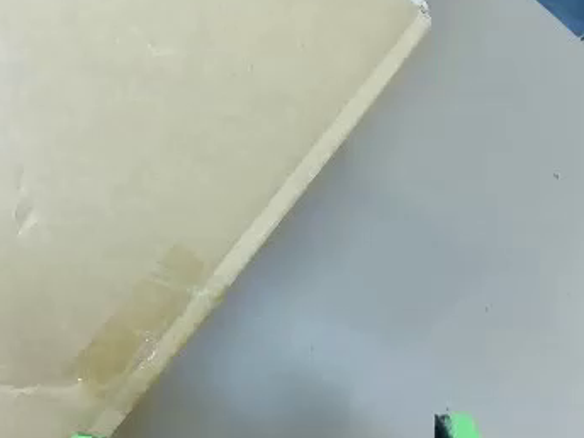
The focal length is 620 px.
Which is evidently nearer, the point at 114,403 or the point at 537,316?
the point at 114,403

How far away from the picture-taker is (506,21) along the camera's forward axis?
0.326m

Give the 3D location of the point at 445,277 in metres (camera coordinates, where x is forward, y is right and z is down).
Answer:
(0.283, 0.072, 0.027)

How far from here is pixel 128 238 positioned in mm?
141

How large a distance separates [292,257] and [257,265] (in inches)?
0.64

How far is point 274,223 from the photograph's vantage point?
0.164 metres

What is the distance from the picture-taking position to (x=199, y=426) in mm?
245

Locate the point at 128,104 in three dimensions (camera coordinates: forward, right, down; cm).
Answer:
(13.8, -3.8, -2.7)

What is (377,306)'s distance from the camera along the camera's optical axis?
0.273m

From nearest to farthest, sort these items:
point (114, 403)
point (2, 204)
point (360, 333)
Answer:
point (2, 204) < point (114, 403) < point (360, 333)

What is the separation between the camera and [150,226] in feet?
0.474

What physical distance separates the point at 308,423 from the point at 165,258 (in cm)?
13.8

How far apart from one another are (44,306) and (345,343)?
0.525 feet

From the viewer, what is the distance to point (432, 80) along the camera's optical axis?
0.999ft

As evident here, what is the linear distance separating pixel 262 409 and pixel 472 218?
5.35 inches

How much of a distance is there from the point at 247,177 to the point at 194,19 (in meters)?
0.042

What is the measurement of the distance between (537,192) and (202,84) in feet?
0.712

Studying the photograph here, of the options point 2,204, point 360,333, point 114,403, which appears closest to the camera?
point 2,204

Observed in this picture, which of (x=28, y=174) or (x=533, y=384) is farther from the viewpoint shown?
(x=533, y=384)

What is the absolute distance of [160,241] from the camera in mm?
146

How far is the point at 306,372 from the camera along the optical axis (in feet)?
0.851

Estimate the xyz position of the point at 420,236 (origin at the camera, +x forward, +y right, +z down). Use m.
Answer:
(0.284, 0.060, 0.008)
